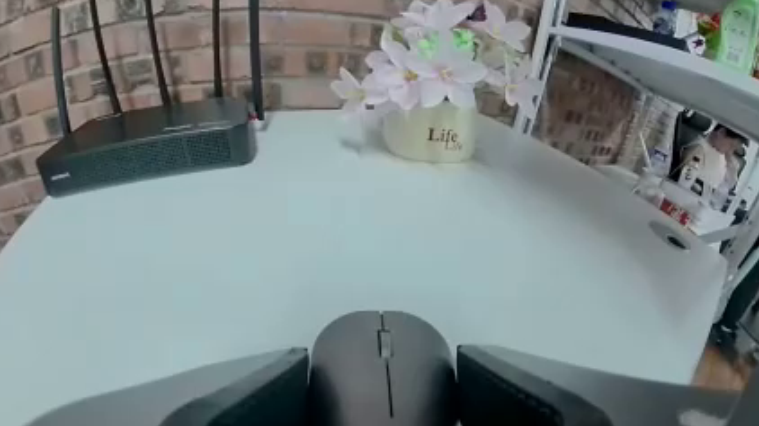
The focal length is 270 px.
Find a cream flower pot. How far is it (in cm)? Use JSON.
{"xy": [439, 133], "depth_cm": 31.2}
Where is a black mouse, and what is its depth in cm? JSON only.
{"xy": [392, 372], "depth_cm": 8.8}
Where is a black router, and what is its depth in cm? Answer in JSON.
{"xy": [171, 137], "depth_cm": 22.6}
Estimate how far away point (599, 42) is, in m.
0.431
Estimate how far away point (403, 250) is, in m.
0.192
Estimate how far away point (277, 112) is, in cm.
47.0
